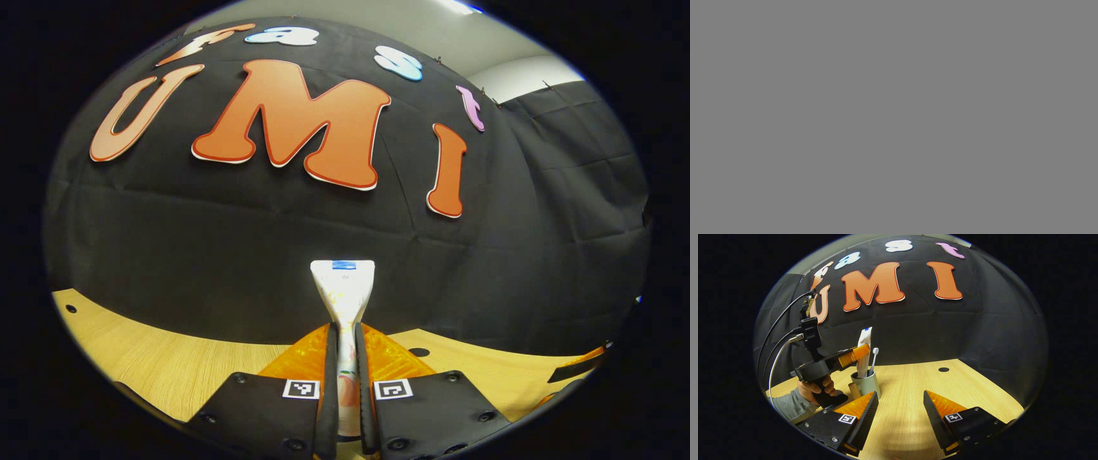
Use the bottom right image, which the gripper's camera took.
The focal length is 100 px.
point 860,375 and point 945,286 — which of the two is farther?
point 945,286

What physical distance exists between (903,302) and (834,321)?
18.25 inches

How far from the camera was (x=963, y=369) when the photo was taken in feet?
1.313

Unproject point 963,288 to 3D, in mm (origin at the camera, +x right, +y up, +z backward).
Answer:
(361, 385, -361)

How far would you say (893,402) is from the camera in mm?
266

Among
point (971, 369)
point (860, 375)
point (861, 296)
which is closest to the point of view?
point (860, 375)

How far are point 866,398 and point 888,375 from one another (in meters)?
0.361

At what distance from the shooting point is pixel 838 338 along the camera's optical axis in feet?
1.941

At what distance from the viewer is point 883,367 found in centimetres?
61.1

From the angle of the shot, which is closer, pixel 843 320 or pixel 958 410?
pixel 958 410

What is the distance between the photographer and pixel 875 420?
184 mm

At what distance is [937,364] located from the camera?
20.37 inches

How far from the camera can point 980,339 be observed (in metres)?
0.468

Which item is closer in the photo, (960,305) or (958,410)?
(958,410)

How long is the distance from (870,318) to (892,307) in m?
0.140

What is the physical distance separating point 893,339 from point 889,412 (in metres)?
0.421

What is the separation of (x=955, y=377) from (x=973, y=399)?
0.166m

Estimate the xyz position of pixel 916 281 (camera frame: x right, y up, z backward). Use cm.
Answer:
(9.0, 39.5, -39.7)

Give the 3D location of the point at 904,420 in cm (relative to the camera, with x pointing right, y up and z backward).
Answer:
(1.4, -18.8, -18.1)

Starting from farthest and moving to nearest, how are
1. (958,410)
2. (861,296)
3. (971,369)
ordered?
(861,296)
(971,369)
(958,410)

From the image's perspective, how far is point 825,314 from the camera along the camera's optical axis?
51.9cm

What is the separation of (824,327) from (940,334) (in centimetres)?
77.1

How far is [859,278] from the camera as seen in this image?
40.6cm
